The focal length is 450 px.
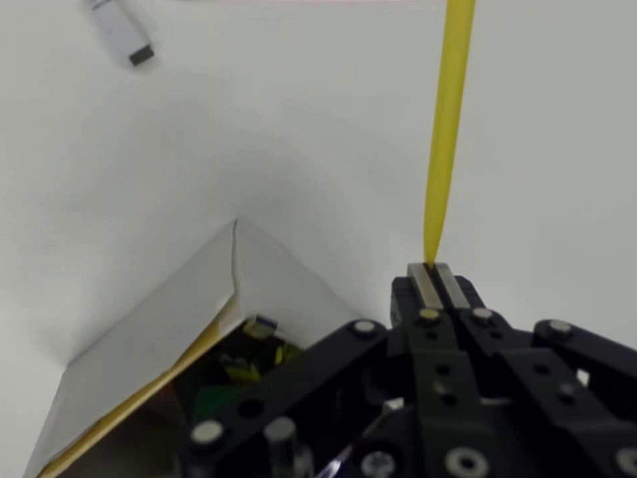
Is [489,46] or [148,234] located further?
[148,234]

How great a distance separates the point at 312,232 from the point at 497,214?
5.42 inches

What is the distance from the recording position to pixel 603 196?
33.6 cm

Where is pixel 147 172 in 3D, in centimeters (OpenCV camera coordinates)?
(-10.0, -3.9, 27.1)

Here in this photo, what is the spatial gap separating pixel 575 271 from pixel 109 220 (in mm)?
356

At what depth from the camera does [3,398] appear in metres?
0.338

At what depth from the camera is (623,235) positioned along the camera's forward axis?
14.19 inches

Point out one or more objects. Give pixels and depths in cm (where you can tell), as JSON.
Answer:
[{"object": "open white box", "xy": [160, 324], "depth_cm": 26.4}, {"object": "thin yellow straw", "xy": [447, 132]}]

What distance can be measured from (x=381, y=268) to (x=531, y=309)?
0.502 ft

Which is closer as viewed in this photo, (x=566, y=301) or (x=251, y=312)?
(x=251, y=312)

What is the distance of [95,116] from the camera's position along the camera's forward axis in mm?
251

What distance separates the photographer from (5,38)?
0.743 ft

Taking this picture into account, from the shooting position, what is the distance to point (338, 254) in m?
0.323

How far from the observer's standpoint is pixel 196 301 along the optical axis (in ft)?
0.821

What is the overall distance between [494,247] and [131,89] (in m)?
0.269

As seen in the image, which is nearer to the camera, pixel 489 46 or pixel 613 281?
pixel 489 46

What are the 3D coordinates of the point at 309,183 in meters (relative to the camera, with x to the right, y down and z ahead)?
(-0.005, -0.035, 0.291)

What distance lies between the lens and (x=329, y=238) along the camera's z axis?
0.315 m
